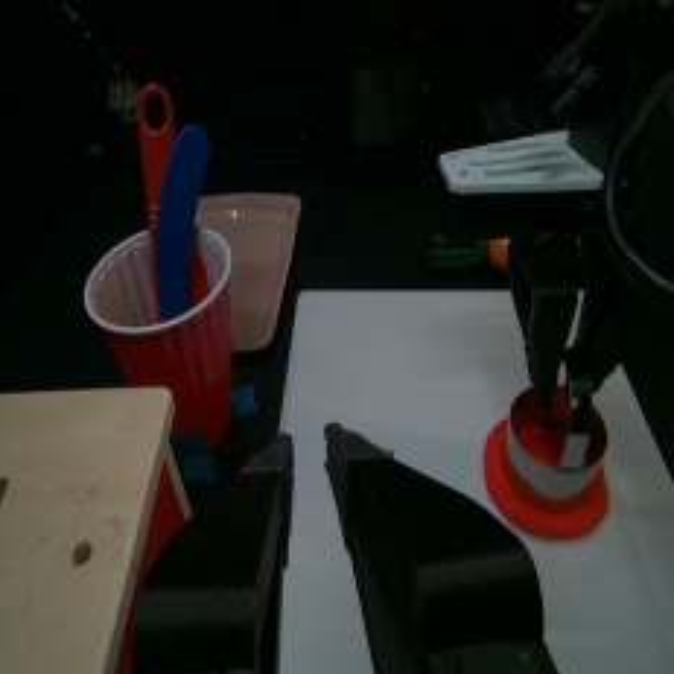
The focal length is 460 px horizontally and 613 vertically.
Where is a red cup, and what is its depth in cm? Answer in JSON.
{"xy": [191, 354], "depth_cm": 28.1}
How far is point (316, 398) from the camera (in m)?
0.360
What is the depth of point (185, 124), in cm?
70.6
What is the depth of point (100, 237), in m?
0.551
